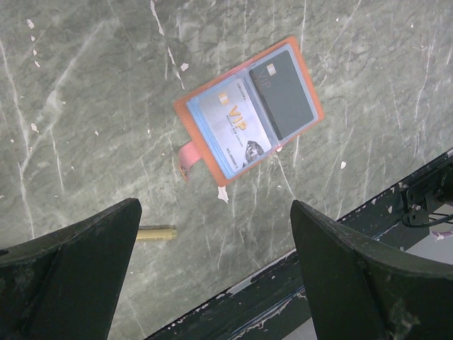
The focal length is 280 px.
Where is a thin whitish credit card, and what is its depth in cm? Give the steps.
Location: (228, 111)
Endpoints: (218, 88), (254, 159)
Apparent size = sqrt((254 - 218)^2 + (159 - 88)^2) = 80 px
Real size: about 8.5 cm
Depth = focal length * real size / apparent size = 280 * 8.5 / 80 = 29.8 cm
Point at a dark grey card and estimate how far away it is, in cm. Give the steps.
Location: (276, 79)
Endpoints: (268, 60), (298, 129)
Apparent size = sqrt((298 - 268)^2 + (129 - 60)^2) = 75 px
Real size: about 8.5 cm
Depth = focal length * real size / apparent size = 280 * 8.5 / 75 = 31.7 cm
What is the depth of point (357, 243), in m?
0.09
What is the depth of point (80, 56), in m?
0.24
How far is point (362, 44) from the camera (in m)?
0.35
